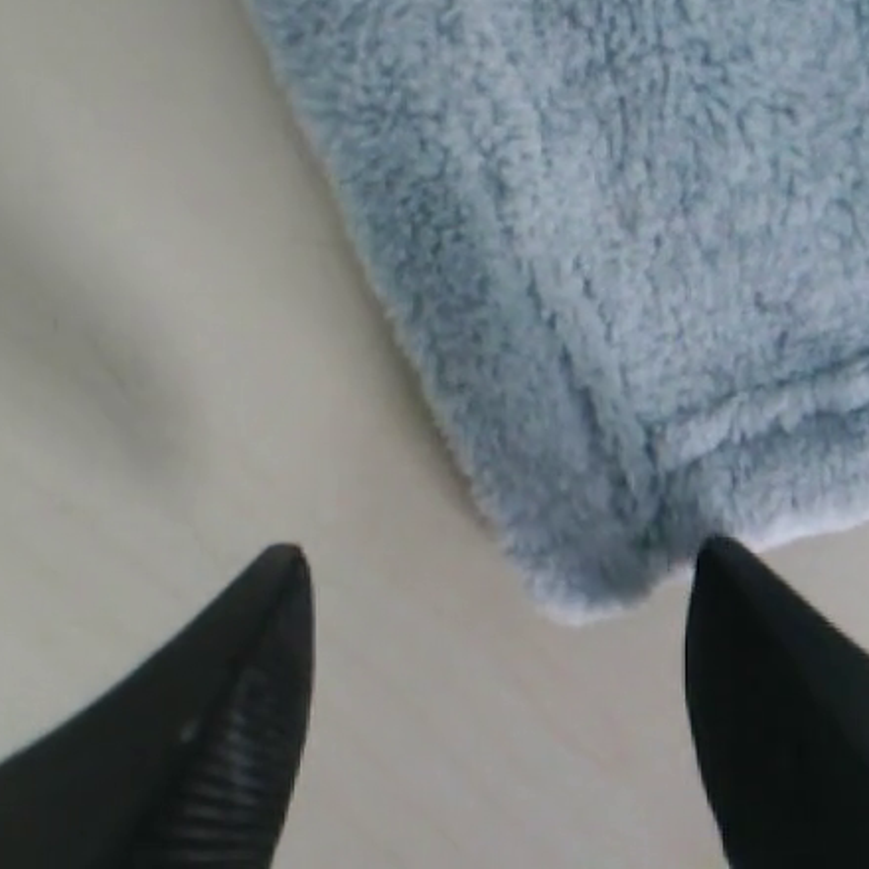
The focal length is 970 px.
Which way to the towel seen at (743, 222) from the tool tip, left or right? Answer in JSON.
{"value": "right"}
